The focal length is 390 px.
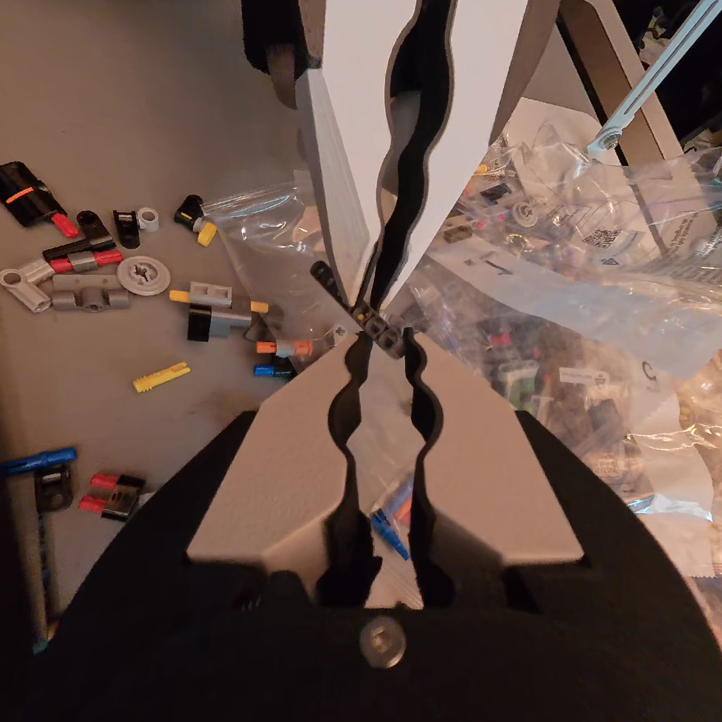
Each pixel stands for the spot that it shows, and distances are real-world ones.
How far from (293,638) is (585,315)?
0.17 meters

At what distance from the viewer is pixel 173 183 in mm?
195

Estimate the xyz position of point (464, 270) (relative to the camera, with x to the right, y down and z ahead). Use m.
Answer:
(0.060, -0.051, 0.221)

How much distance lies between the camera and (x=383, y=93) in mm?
108

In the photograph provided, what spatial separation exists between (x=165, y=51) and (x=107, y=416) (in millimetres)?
191

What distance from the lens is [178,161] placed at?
0.20 metres

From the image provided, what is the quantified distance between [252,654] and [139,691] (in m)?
0.01

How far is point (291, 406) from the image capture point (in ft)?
0.32

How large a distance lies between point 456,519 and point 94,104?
23.5cm

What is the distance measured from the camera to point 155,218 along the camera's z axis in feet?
0.59

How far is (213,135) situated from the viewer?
0.21 meters

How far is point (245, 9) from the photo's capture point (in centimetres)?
12.7

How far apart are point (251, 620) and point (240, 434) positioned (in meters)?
0.04

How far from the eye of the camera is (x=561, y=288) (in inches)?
7.49

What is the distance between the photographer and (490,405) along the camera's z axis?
94mm

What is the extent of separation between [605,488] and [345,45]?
11.9cm

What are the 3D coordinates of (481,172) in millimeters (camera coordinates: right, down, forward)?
(85, -131, 271)

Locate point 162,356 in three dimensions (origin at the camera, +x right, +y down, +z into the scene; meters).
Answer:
(-0.082, -0.001, 0.170)
